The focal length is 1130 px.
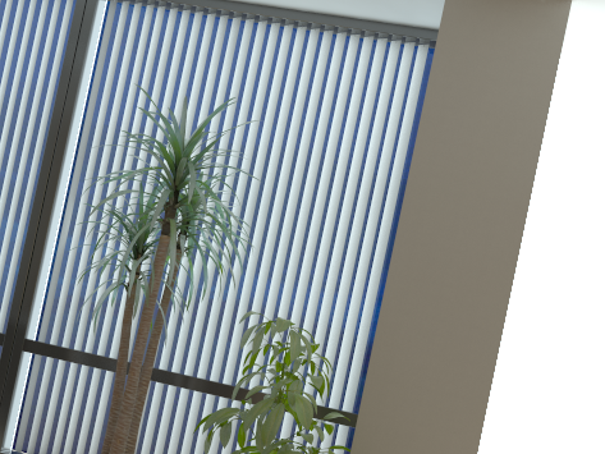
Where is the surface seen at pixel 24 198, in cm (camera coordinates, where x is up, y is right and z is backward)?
(18, -176, -706)

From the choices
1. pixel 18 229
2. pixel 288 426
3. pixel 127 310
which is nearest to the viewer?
pixel 127 310

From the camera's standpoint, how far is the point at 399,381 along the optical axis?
5.62 metres

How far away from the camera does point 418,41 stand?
6745 mm

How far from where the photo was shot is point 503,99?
18.7 feet

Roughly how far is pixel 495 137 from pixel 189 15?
2312mm

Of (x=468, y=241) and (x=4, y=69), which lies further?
(x=4, y=69)

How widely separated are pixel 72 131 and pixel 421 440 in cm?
297

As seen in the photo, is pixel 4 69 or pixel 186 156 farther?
pixel 4 69

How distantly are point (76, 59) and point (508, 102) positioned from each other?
109 inches

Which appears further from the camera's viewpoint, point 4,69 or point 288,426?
point 4,69

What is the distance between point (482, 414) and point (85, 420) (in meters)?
2.57

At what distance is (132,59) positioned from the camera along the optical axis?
709 cm

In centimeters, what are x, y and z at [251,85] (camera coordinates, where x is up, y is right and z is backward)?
(86, -31, -689)

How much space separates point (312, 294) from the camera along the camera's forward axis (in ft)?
22.0

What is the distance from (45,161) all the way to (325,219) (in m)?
1.77

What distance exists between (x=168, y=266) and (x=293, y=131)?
1119mm

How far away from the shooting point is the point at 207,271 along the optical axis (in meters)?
6.82

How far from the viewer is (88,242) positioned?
6.93 m

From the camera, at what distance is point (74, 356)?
6.78 meters

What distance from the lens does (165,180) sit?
19.2 feet

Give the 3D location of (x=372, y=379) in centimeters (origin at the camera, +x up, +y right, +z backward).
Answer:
(-76, 35, -564)

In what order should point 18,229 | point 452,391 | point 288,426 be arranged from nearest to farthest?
point 452,391
point 288,426
point 18,229
